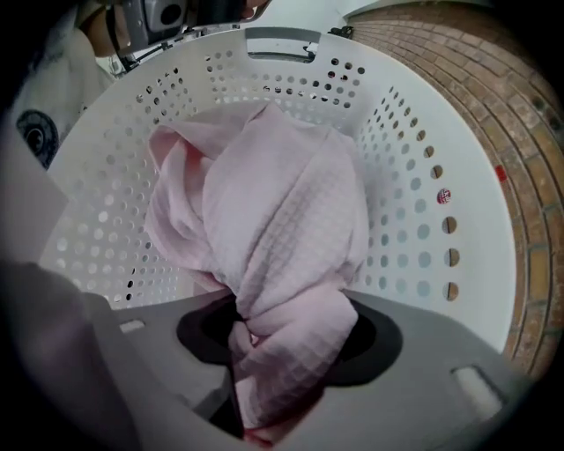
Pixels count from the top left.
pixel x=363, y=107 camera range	13.1 centimeters
